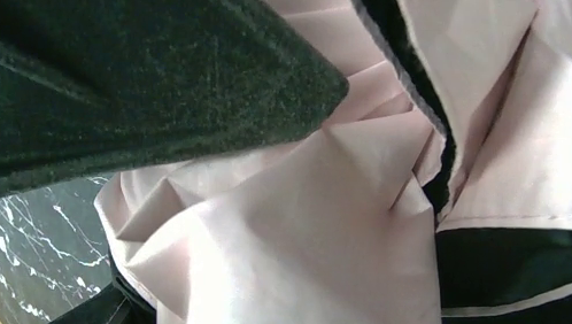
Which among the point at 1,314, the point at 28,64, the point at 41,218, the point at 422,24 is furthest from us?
the point at 1,314

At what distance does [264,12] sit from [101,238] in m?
0.21

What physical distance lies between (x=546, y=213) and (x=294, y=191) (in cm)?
4.2

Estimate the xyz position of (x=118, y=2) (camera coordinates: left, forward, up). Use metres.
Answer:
(0.020, 0.060, 0.019)

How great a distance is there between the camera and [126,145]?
70 mm

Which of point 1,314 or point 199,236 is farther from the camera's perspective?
point 1,314

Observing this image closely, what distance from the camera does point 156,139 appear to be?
2.82 inches

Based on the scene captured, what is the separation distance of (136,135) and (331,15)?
0.154ft

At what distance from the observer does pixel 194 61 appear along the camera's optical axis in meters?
0.07

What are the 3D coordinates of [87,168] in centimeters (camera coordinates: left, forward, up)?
(2.9, 7.0, -0.1)

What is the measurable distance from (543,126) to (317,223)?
42 millimetres

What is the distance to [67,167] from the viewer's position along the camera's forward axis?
0.07 meters

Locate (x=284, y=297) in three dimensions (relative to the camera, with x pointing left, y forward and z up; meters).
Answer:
(0.000, 0.072, -0.020)

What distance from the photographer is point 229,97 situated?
73 millimetres

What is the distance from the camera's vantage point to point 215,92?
7.1 cm

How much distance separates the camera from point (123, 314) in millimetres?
92

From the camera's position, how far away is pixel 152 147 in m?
0.07

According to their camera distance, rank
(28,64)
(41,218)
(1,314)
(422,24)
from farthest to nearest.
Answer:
(1,314) → (41,218) → (422,24) → (28,64)

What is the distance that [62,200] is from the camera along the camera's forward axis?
0.901 feet

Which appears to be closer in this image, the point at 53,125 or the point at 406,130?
the point at 53,125

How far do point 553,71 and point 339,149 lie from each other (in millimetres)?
38

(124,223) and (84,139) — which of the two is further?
(124,223)

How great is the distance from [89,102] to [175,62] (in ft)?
0.04
